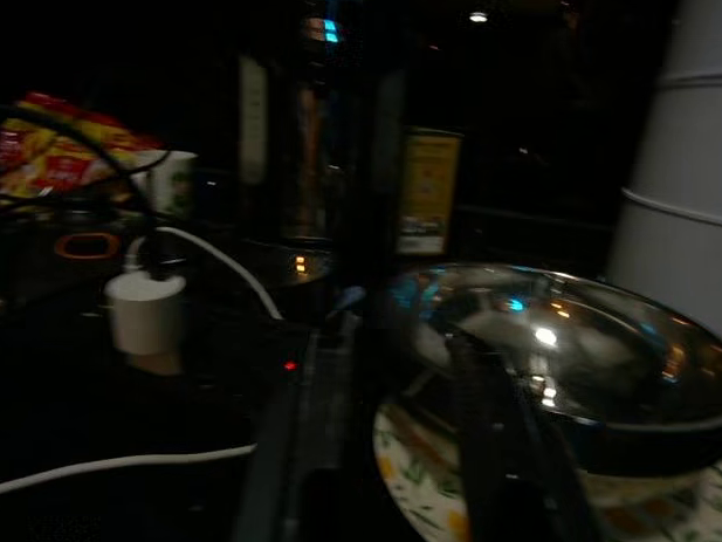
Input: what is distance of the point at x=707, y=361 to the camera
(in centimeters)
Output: Roughly 20.1 cm.
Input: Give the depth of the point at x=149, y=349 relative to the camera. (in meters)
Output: Its depth is about 0.239 m.
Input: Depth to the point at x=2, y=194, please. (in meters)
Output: Looks like 0.548 m.
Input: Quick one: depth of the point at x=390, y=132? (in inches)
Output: Its depth is about 17.6 in.
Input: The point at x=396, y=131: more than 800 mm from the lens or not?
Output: no
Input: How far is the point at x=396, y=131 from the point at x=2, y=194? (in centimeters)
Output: It comes to 45.8 cm.
